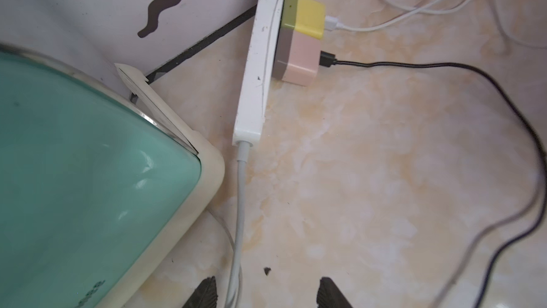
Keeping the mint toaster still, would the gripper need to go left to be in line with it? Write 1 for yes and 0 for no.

1

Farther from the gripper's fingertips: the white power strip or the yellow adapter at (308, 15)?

The yellow adapter

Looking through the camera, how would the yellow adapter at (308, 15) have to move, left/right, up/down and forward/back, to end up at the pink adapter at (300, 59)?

Left: 1.0 cm; down: 4.6 cm; back: 0.9 cm

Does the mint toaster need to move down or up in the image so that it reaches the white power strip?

Up

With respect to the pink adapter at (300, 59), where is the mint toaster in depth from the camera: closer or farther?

Closer

